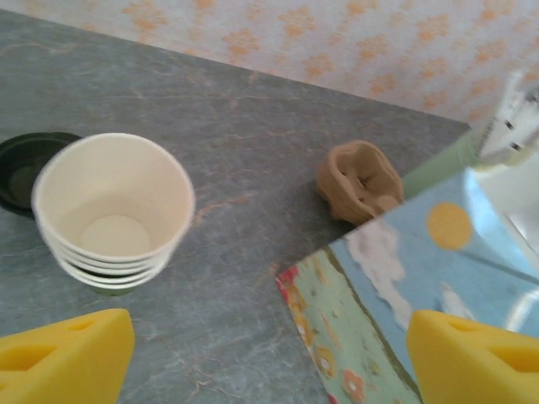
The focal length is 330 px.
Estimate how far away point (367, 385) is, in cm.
31.2
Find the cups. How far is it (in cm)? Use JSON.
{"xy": [114, 205], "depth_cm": 28.4}
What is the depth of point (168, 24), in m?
0.48
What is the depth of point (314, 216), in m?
0.48
